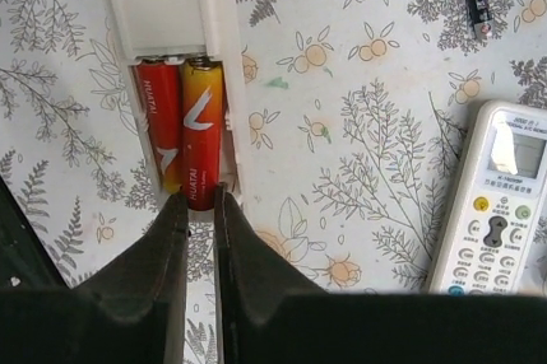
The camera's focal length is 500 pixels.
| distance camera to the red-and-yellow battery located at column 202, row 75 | 12 cm |
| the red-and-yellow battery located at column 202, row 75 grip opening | 1 cm |
